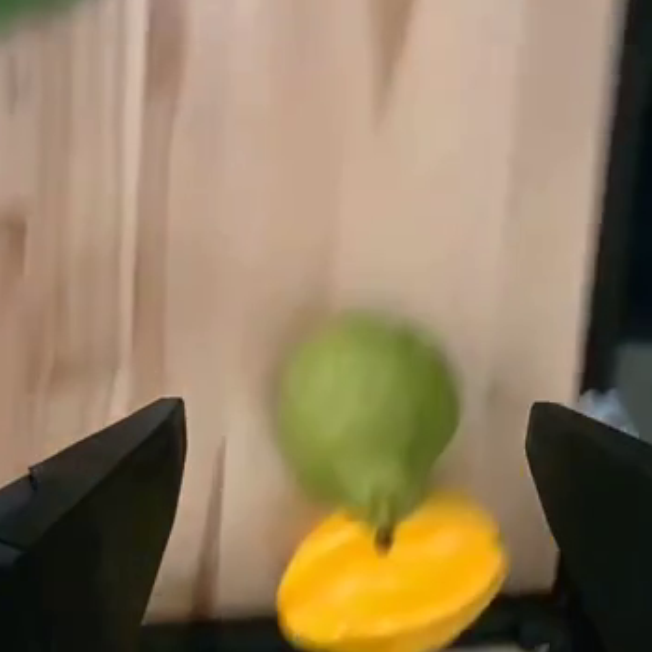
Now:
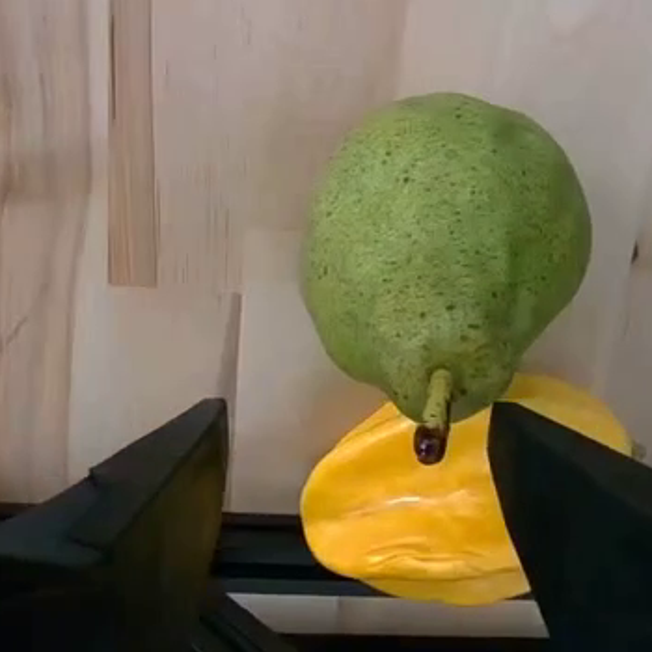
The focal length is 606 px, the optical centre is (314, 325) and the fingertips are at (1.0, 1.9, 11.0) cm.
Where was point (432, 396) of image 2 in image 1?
[381, 511]
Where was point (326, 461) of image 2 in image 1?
[297, 562]
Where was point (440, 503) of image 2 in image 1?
[387, 585]
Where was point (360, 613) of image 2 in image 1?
out of view
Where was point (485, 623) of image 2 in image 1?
out of view
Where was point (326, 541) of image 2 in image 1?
[304, 623]
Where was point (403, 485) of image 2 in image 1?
[360, 574]
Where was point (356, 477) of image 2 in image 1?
[324, 572]
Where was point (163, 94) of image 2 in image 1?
[172, 302]
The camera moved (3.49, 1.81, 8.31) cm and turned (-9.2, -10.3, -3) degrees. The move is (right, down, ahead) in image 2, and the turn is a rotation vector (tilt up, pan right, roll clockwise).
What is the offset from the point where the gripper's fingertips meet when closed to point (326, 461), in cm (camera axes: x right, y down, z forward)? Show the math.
Same point in image 1: (297, 562)
Lens distortion: small
Without the rotation = (297, 562) rotated by (9.2, 10.3, 3) degrees = (396, 459)
Shift in x = 396 − 326 = 70 px
Pixels from centre = 396 − 314 = 82 px
Depth = (focal length × move right − pixels from centre × move ahead) ÷ shift = (606 × 3.49 − 82 × 8.31) ÷ 70 = (2114.94 − 681.42) ÷ 70 = 1433.52 ÷ 70 = 20.5 cm
Right of the camera = (x − centre x) × depth ÷ focal length = (326 − 314) × 20.5 ÷ 606 = 0.4 cm
Down from the camera = (y − centre y) × depth ÷ focal length = (461 − 325) × 20.5 ÷ 606 = 4.6 cm
From the fingertips = (right, down, depth) − fingertips = (0.4, 4.6, 20.5) − (1.0, 1.9, 11.0) = (-0.6, 2.7, 9.5) cm
Between the fingers? no
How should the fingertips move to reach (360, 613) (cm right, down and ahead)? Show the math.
Same point in image 1: out of view, so can't triangulate
Depth by eye ≈ 24.5 cm
Right of the camera ≈ 1.9 cm
Down from the camera ≈ 11.8 cm
From the fingertips = (right, down, depth) − fingertips = (1.9, 11.8, 24.5) − (1.0, 1.9, 11.0) = (0.9, 9.9, 13.5) cm
Between the fingers? no
